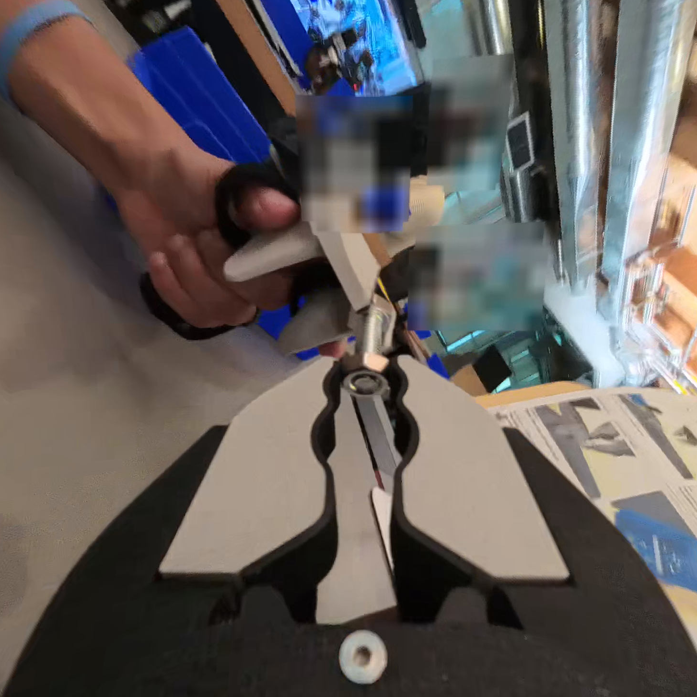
| the nut located at x=363, y=362 depth estimate | 12.9 centimetres. |
| closer to camera (the blue wristband located at x=31, y=29 vs the point at x=654, y=238) | The blue wristband located at x=31, y=29. |
| the point at x=493, y=30 vs the point at x=550, y=23 closest | The point at x=550, y=23. |
| further back: the point at x=220, y=80 or the point at x=464, y=504 | The point at x=220, y=80. |
| distance from the blue wristband located at x=31, y=29 to the nut located at x=363, y=362 | 26.1 centimetres. |
| distance from camera to the point at x=122, y=115 | 24.4 centimetres. |
| Euclidean distance the point at x=654, y=238 to the point at x=550, y=23 | 235.7 centimetres. |
